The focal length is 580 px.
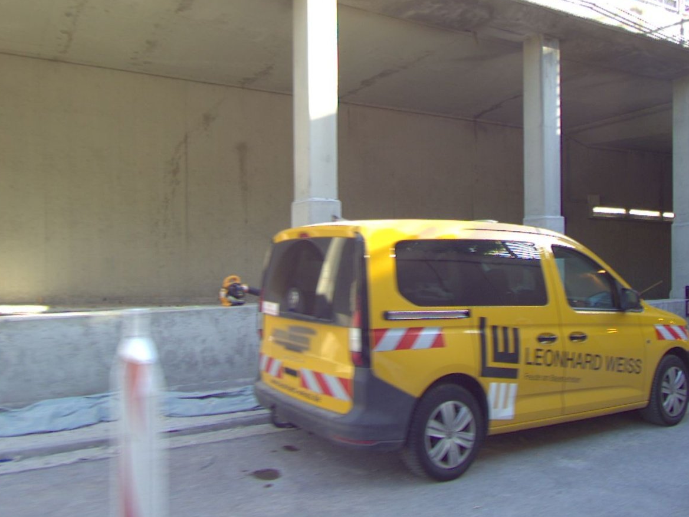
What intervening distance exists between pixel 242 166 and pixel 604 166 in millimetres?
11513

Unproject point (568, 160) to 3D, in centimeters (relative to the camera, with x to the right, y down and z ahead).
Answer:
(631, -266, 1676)

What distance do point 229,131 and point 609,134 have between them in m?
10.8

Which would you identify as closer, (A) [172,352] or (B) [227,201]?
(A) [172,352]

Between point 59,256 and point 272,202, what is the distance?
4171mm

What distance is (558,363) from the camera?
4645mm

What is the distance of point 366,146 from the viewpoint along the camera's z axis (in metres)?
13.1

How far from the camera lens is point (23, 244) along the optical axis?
9.40m

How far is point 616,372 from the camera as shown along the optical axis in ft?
16.7

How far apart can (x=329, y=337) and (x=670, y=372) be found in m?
3.50

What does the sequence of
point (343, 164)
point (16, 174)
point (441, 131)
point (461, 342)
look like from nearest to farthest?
point (461, 342)
point (16, 174)
point (343, 164)
point (441, 131)

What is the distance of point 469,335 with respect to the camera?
411 cm

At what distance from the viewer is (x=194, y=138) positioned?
11.0 meters

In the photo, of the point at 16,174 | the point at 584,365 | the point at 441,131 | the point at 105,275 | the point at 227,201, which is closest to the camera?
the point at 584,365

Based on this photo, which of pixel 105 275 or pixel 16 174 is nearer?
pixel 16 174

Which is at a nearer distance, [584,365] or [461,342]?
[461,342]

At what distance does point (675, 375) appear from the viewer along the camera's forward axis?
5.57 meters

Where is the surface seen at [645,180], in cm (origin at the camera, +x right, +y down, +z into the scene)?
(934, -234, 1859)

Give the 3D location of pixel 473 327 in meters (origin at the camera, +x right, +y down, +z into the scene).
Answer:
(0.90, 0.47, 4.14)

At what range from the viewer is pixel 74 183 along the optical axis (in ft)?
32.2

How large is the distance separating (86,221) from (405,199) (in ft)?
23.2

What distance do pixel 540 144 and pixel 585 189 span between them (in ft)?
29.4

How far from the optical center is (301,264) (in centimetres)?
415
